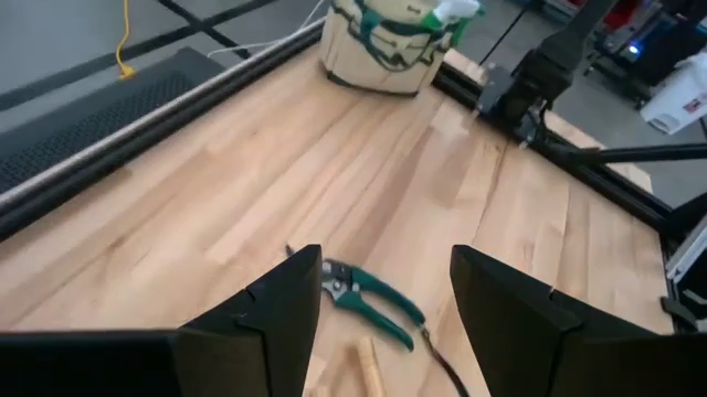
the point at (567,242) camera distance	55.9 centimetres.
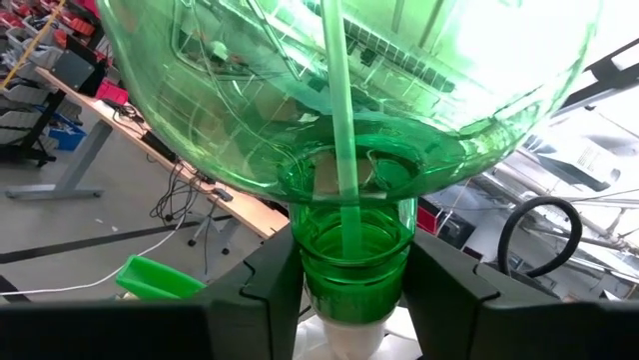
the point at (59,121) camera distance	284.8 centimetres.
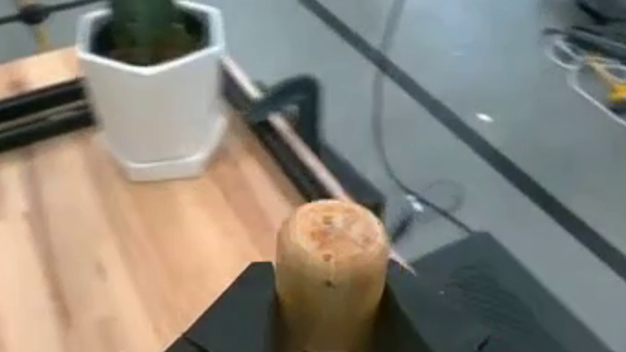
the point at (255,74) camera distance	231.2 centimetres.
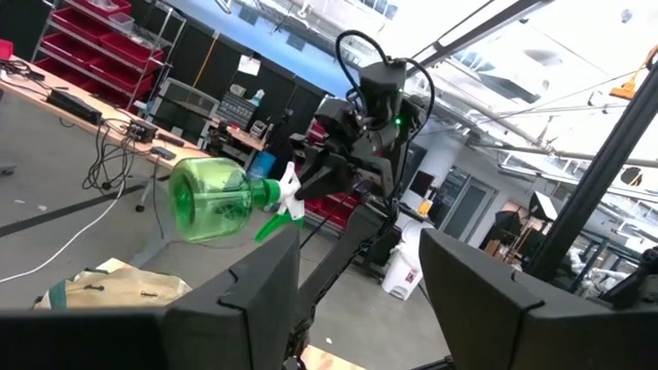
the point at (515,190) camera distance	517.3 centimetres.
